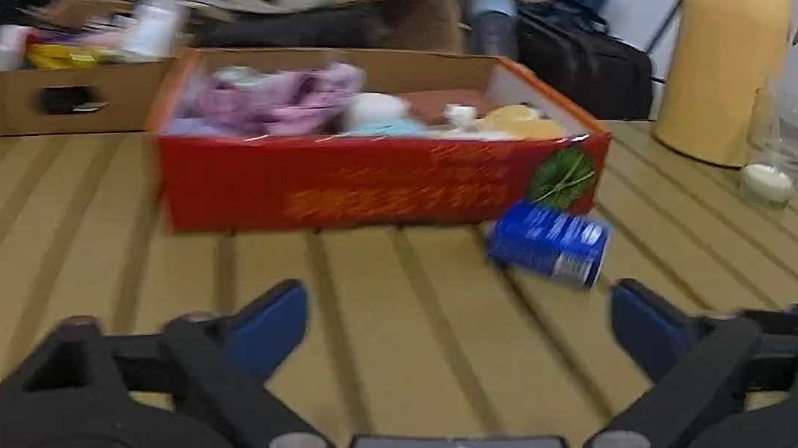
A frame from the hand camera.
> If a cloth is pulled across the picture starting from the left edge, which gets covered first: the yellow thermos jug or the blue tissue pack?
The blue tissue pack.
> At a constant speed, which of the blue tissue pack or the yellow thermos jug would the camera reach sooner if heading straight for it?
The blue tissue pack.
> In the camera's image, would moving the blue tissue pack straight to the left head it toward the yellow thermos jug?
No.
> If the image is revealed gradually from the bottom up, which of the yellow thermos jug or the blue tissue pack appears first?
The blue tissue pack.
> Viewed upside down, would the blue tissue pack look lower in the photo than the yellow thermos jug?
No.
